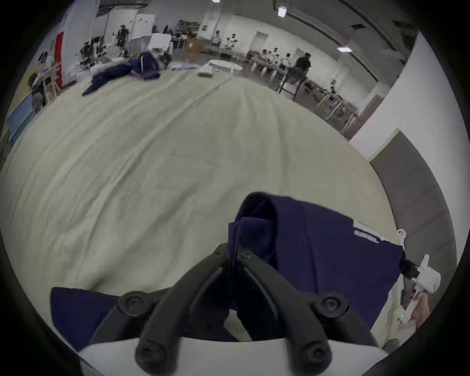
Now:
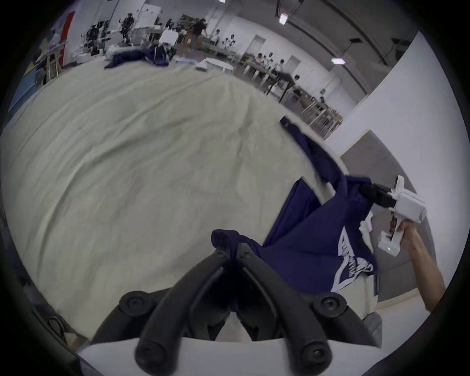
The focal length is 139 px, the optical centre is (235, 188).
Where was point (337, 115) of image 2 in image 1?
[352, 107]
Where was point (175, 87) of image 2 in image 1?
[162, 112]
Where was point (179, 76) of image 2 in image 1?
[171, 90]
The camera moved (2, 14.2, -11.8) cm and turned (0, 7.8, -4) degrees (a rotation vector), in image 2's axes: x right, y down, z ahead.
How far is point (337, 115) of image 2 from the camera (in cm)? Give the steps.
Same point in image 1: (352, 107)
Lens distortion: too large to triangulate
Depth by eye ≈ 392.3 cm
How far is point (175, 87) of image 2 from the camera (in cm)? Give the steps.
Same point in image 1: (162, 112)
Lens distortion: too large to triangulate
Depth by eye ≈ 31.1 cm
